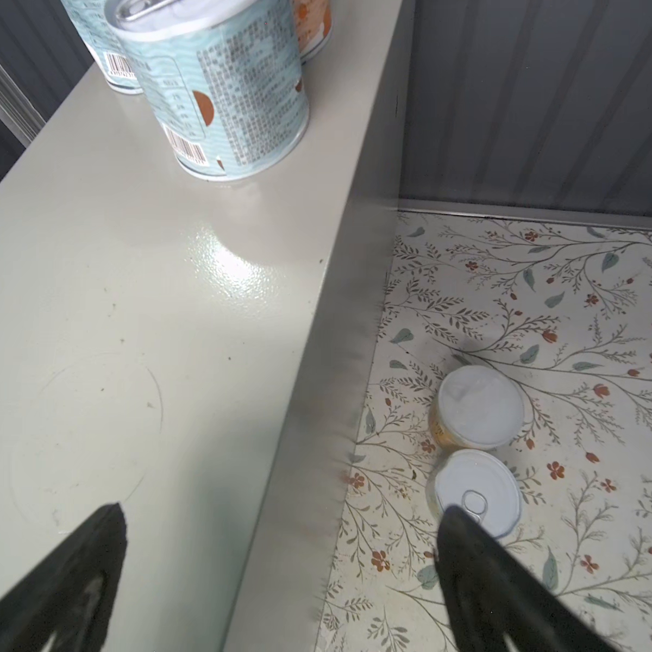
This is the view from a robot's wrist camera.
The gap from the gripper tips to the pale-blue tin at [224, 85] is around 6 inches.
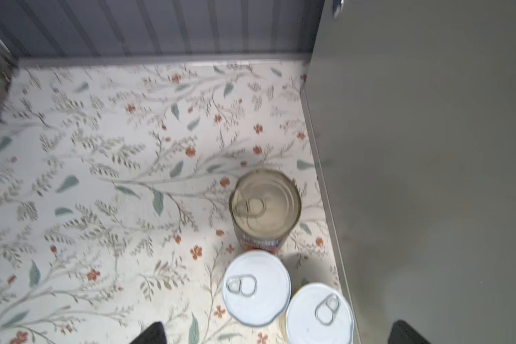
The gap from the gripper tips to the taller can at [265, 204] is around 6 inches.
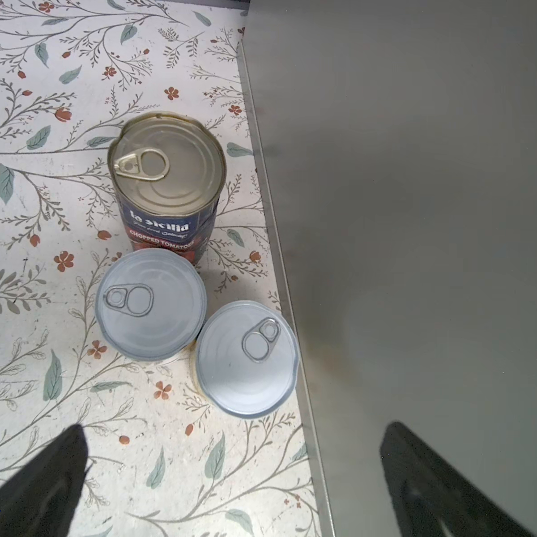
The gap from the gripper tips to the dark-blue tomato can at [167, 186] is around 6 inches.
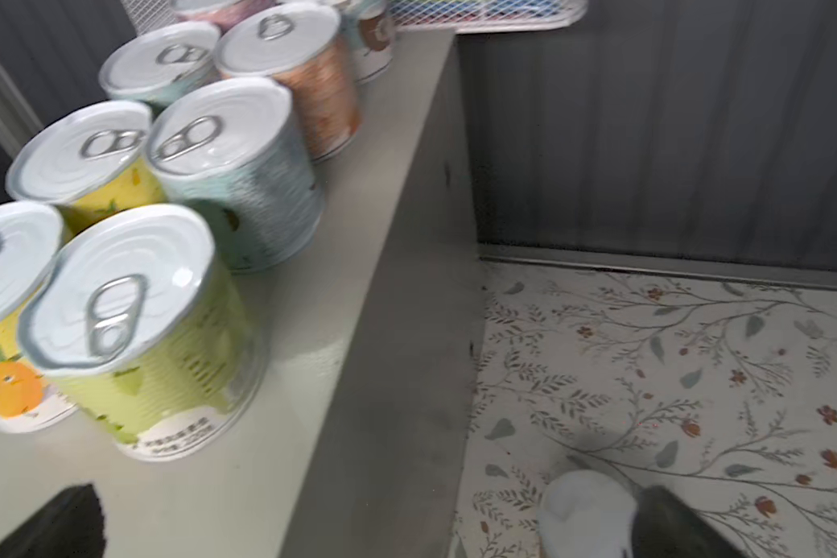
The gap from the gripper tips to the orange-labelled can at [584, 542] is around 15 inches.
